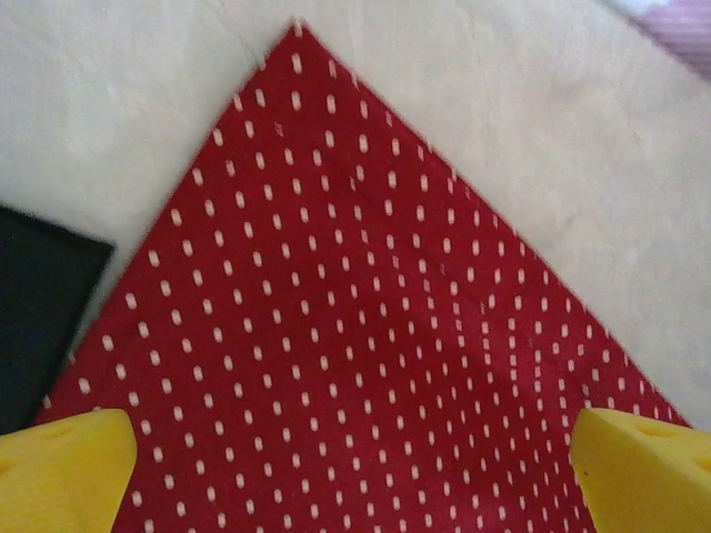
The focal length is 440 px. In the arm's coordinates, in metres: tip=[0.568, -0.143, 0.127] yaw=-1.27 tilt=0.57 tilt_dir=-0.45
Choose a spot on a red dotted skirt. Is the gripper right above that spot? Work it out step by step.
Red dotted skirt: pixel (367, 333)
Spot straight below the gripper: (258, 343)
Gap right in the image: about 0.048 m
Gap up in the image: about 0.001 m
Image right, in the arm's axes = (cos(yaw), sin(yaw)) = (cos(-1.27), sin(-1.27)) = (0.296, -0.955)
Image up, in the arm's axes = (-sin(yaw), cos(yaw)) = (0.955, 0.296)
Move = gap right * image right + gap up * image up = 0.048 * (0.296, -0.955) + 0.001 * (0.955, 0.296) = (0.015, -0.046) m
New position = tip + move = (0.568, -0.143) + (0.015, -0.046) = (0.583, -0.189) m
Length of the move = sqrt(0.015^2 + (-0.046)^2) = 0.048 m
Lined up (within 0.02 m)? 0.048 >= 0.02, so no
